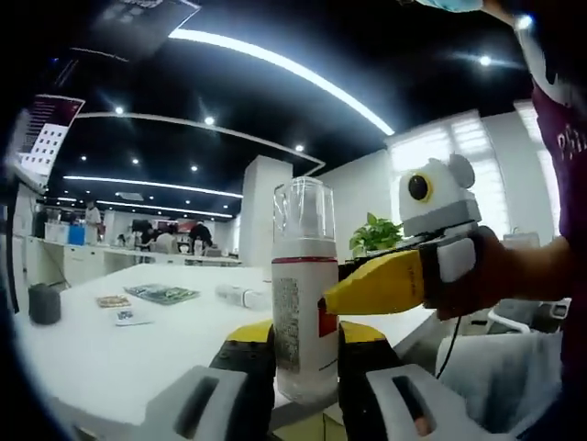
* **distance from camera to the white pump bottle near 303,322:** 0.081 metres
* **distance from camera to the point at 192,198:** 4.639 metres
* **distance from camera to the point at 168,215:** 4.546 metres
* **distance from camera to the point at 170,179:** 3.699 metres
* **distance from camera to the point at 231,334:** 0.088 metres
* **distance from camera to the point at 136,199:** 3.875 metres
